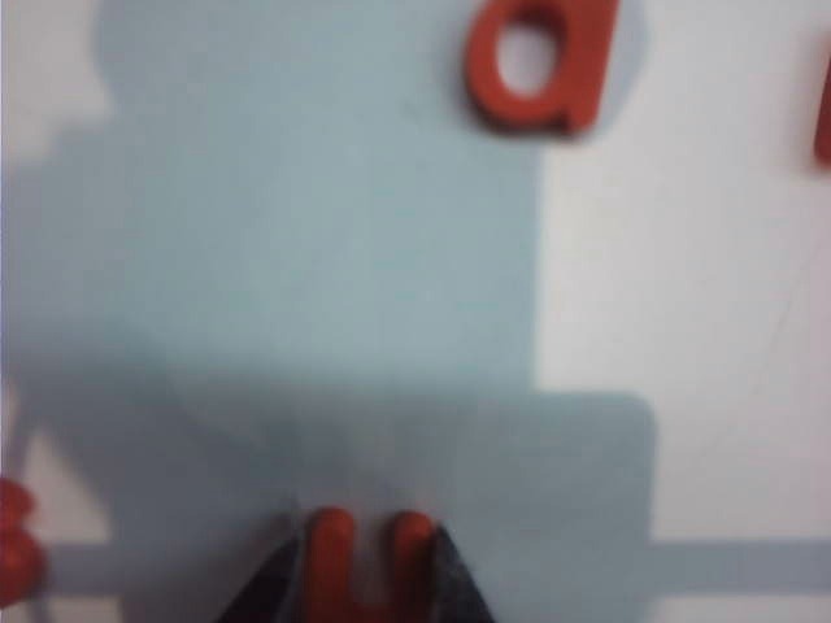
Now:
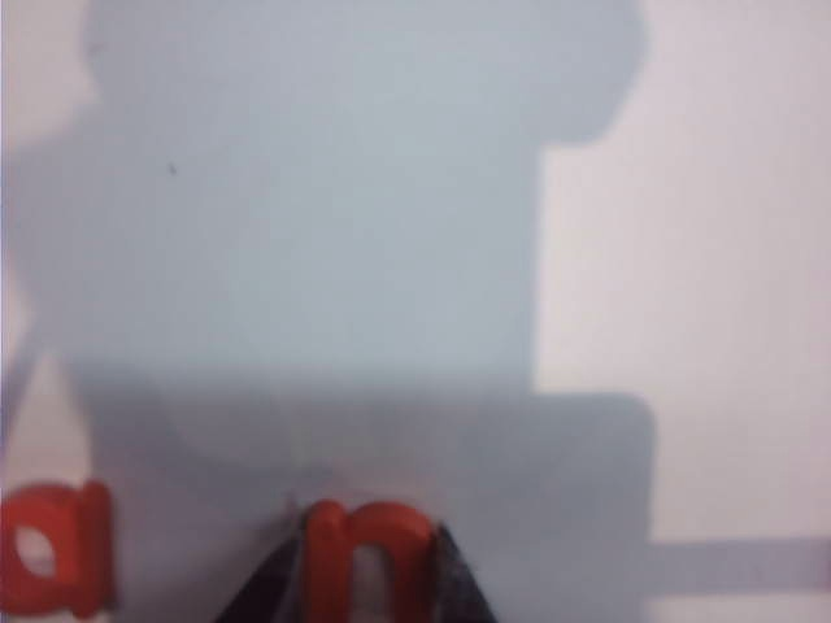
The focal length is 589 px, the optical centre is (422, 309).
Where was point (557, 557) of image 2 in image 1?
out of view
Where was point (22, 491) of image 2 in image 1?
out of view
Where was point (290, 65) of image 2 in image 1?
out of view
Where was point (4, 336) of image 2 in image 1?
out of view
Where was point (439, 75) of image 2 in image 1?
out of view
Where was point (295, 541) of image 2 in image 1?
on the gripper
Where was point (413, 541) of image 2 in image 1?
moved
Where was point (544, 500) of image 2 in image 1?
out of view
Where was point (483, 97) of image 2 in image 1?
out of view
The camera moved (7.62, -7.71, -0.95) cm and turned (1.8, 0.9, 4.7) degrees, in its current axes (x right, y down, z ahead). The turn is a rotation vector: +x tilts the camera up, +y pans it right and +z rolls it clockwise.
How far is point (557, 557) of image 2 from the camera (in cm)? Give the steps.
Same point in image 1: out of view, so can't triangulate
Depth by eye ≈ 10.6 cm
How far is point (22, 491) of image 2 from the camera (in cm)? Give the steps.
Same point in image 1: out of view, so can't triangulate
Depth by eye ≈ 9.9 cm
